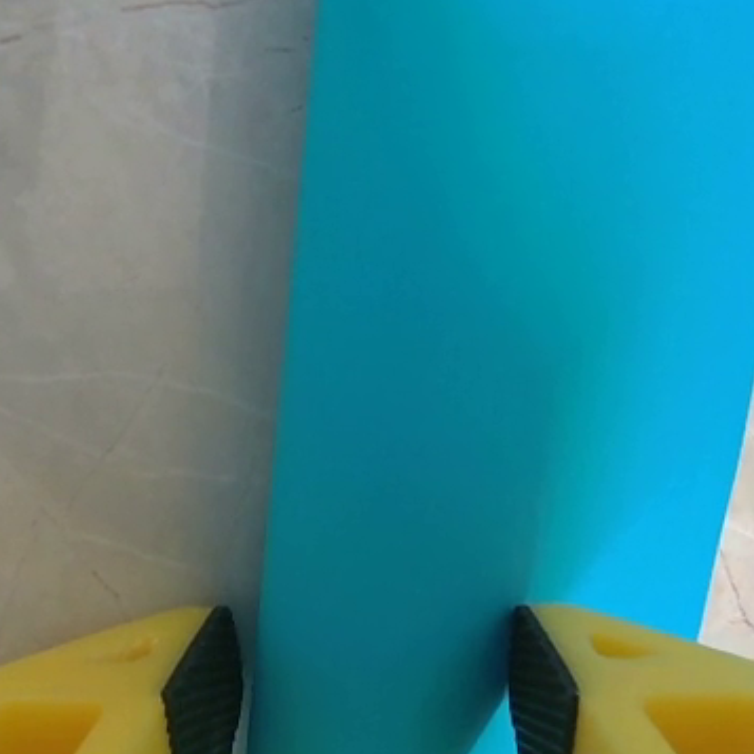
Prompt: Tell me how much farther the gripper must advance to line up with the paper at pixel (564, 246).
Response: 21 mm.

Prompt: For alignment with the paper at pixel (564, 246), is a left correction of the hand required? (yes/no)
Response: No.

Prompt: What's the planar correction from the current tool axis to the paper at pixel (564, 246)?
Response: Right 22 mm, then up 40 mm.

